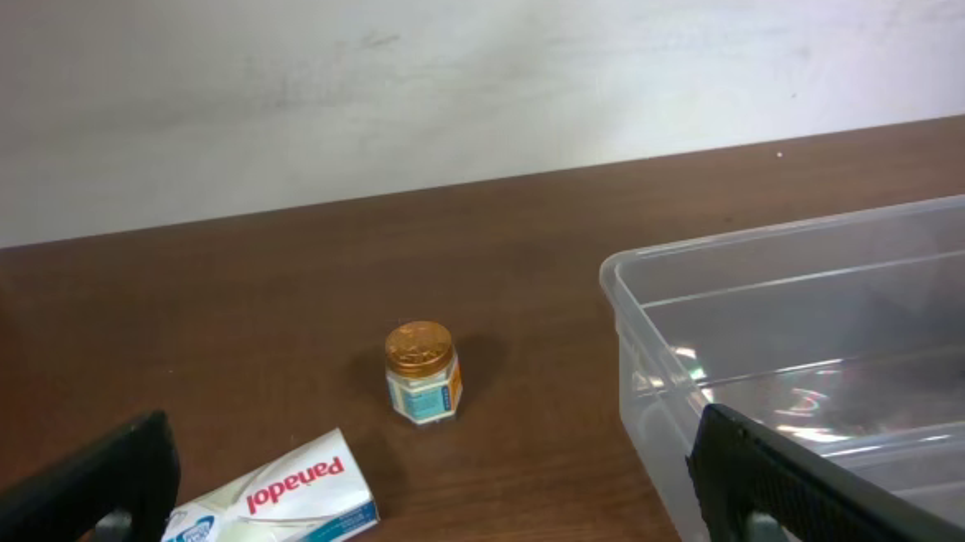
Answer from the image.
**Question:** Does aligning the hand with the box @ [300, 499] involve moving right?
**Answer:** No.

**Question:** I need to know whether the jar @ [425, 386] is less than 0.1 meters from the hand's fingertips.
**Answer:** No.

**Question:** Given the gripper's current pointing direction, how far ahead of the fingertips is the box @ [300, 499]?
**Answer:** About 4.2 inches.

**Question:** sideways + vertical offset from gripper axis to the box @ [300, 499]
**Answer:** 2.6 inches left and 6.0 inches down.

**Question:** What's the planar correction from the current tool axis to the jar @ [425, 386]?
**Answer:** 0.3 inches left and 5.3 inches down.

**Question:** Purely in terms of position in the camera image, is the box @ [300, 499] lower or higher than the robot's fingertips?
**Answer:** Lower.

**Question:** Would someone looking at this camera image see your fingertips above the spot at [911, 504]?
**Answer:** Yes.

